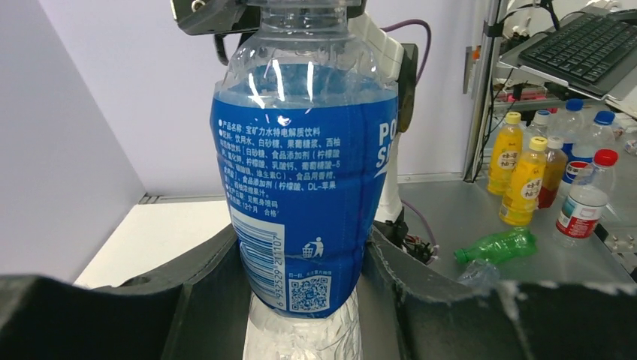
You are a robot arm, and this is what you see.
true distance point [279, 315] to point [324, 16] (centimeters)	9.7
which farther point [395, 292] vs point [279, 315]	point [279, 315]
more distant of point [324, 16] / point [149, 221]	point [149, 221]
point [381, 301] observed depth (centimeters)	8.1
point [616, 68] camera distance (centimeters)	53.7
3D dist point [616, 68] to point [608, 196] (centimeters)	23.5
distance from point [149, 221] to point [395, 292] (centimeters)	104.3
